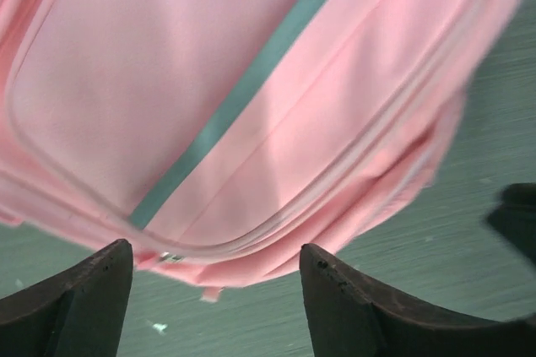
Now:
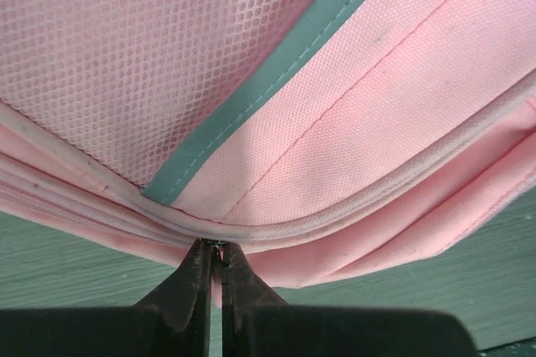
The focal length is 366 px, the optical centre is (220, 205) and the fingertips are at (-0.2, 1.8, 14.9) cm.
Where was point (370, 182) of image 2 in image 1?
[268, 217]
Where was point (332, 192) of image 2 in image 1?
[246, 223]
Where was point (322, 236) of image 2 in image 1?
[245, 255]
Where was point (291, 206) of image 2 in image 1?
[221, 233]
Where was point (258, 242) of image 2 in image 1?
[202, 254]
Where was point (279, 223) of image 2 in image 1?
[215, 245]
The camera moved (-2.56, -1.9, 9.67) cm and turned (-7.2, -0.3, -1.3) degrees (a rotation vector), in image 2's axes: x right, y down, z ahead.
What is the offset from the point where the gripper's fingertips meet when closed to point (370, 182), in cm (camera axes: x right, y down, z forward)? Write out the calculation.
Match in image 1: (268, 217)
Lens distortion: small
Without the rotation = (268, 217) rotated by (7.2, 0.3, 1.3) degrees = (270, 172)
Disparity in x = 270 - 370 = -100 px
Pixels from centre = 270 - 220 = 50 px
Depth = (focal length * move right - pixels from centre * move ahead) / disparity = (366 * (-2.56) - 50 * 9.67) / (-100) = (-936.96 - 483.5) / (-100) = -1420.46 / (-100) = 14.2 cm
Right of the camera = (x - centre x) * depth / focal length = (370 - 220) * 14.2 / 366 = 5.8 cm
Down from the camera = (y - centre y) * depth / focal length = (182 - 205) * 14.2 / 366 = -0.9 cm
Offset = (right, down, depth) - fingertips = (5.8, -0.9, 14.2) - (-0.2, 1.8, 14.9) = (6.0, -2.7, -0.7) cm
Between the fingers? no
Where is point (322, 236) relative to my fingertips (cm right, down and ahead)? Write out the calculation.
Match in image 1: (245, 255)
Lens distortion: small
Without the rotation = (245, 255) rotated by (7.2, 0.3, 1.3) degrees = (246, 209)
Disparity in x = 246 - 322 = -76 px
Pixels from centre = 246 - 220 = 26 px
Depth = (focal length * move right - pixels from centre * move ahead) / disparity = (366 * (-2.56) - 26 * 9.67) / (-76) = (-936.96 - 251.42) / (-76) = -1188.38 / (-76) = 15.6 cm
Right of the camera = (x - centre x) * depth / focal length = (322 - 220) * 15.6 / 366 = 4.3 cm
Down from the camera = (y - centre y) * depth / focal length = (236 - 205) * 15.6 / 366 = 1.3 cm
Offset = (right, down, depth) - fingertips = (4.3, 1.3, 15.6) - (-0.2, 1.8, 14.9) = (4.5, -0.5, 0.7) cm
Between the fingers? maybe
